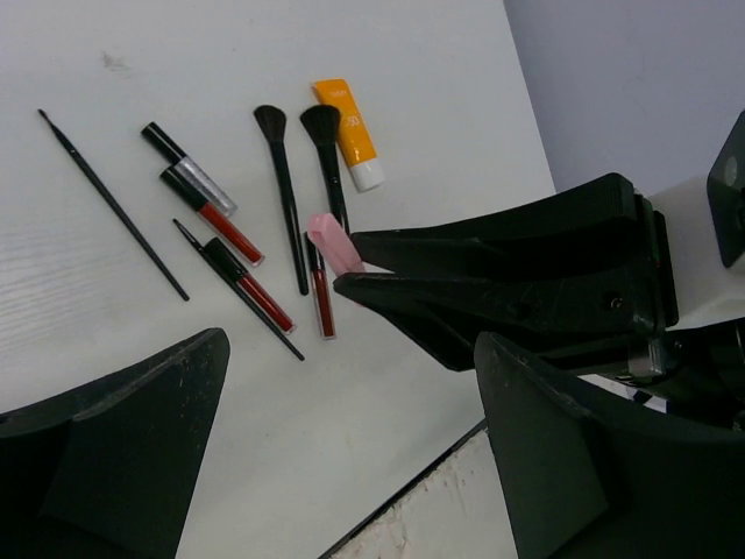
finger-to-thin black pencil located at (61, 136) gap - 28.7 centimeters
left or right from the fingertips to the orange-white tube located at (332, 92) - left
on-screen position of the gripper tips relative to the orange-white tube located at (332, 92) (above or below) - below
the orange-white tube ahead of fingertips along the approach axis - 35.3 centimeters
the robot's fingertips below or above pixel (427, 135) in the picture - below
